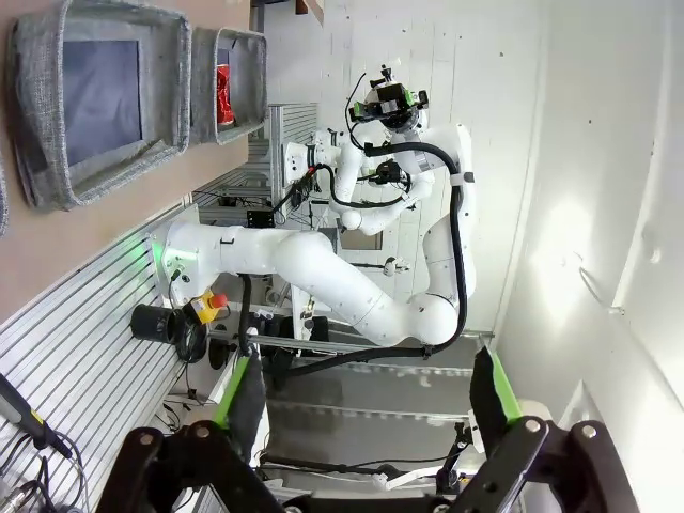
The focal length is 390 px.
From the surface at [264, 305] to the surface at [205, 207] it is 0.66 metres.
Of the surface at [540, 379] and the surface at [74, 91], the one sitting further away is the surface at [540, 379].
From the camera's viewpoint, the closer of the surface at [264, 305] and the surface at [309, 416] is the surface at [264, 305].
